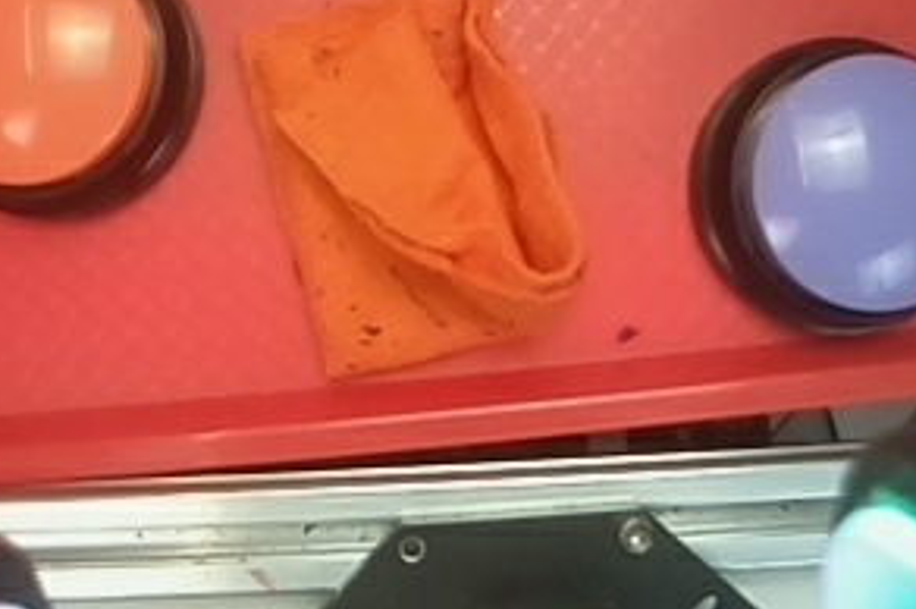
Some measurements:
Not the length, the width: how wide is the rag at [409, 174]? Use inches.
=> I'd say 3.1 inches.
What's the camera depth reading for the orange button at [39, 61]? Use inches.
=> Roughly 10.9 inches.
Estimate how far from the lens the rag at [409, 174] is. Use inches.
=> It's about 11.1 inches away.
